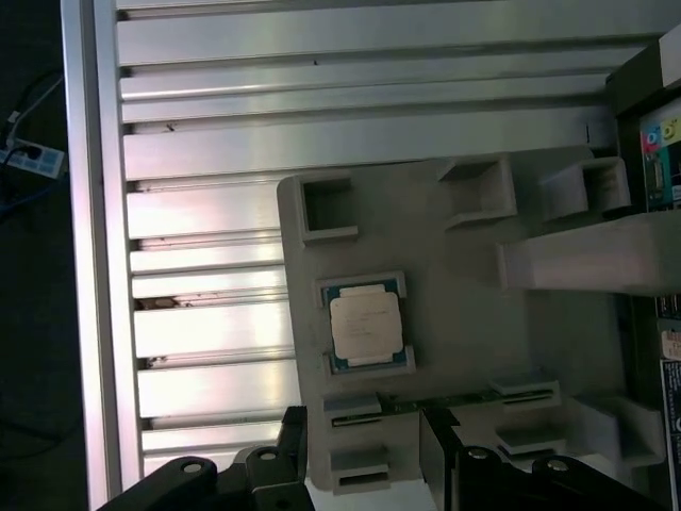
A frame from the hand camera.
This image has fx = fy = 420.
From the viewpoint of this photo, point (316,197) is 0.278 m away.
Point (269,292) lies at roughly 0.283 m from the camera.
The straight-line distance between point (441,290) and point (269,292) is 0.114 m.
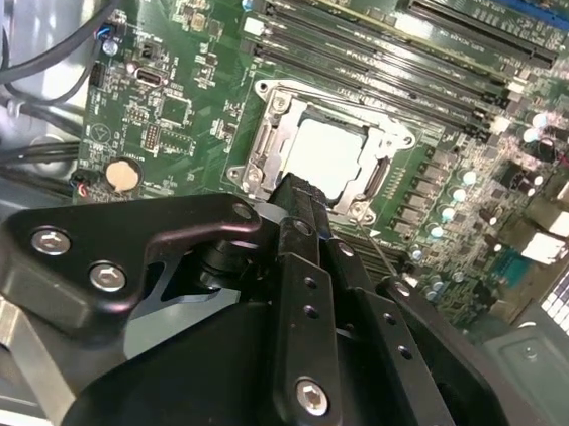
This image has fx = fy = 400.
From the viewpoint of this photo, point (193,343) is 0.072 m away.
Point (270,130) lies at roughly 0.242 m from the camera.
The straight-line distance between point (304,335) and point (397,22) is 0.204 m.
